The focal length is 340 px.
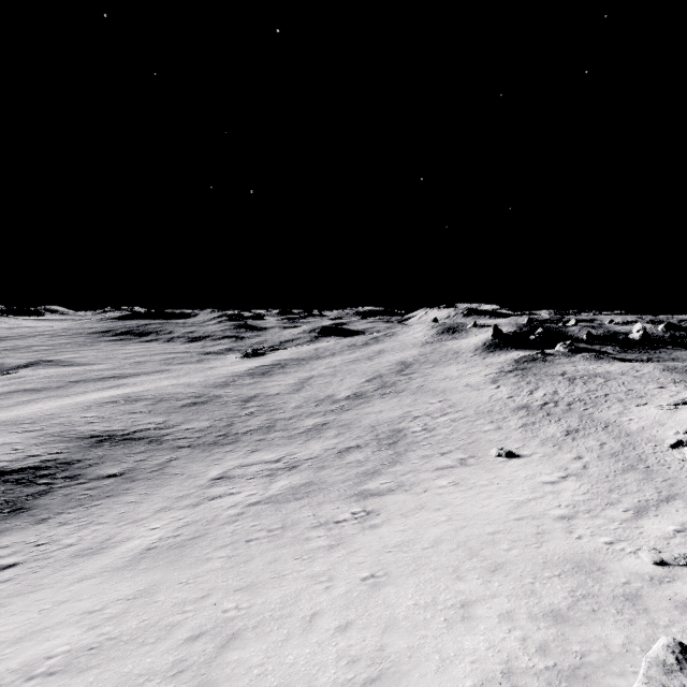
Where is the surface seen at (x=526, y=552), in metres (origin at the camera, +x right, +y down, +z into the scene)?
(6.26, 7.15, 11.76)

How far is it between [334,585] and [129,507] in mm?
16467

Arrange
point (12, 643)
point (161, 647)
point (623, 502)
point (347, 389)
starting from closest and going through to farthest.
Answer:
1. point (161, 647)
2. point (12, 643)
3. point (623, 502)
4. point (347, 389)

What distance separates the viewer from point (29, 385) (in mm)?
77562

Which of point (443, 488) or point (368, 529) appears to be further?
point (443, 488)

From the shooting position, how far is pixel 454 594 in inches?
387

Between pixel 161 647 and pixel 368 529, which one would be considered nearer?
pixel 161 647

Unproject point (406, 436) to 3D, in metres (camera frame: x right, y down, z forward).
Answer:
(5.81, 8.60, 31.80)

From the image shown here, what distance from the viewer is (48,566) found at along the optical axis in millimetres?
15477

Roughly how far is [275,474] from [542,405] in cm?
2630

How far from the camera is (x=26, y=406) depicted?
54938 mm

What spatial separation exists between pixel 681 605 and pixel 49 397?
84.0 metres

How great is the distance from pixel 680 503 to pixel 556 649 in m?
11.5

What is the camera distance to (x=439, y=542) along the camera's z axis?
13148mm

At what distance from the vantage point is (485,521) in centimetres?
1470

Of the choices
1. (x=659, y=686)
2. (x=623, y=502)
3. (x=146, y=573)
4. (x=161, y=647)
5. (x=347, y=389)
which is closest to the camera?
(x=659, y=686)

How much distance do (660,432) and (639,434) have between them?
112 centimetres

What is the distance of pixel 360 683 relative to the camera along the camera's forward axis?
724 cm

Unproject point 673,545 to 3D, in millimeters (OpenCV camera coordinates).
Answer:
(10713, 6567, 11148)

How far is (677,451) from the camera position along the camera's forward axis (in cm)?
1991

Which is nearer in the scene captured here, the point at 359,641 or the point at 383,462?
the point at 359,641

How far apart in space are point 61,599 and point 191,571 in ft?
15.0

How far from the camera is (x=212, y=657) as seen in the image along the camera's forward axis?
8.62 meters
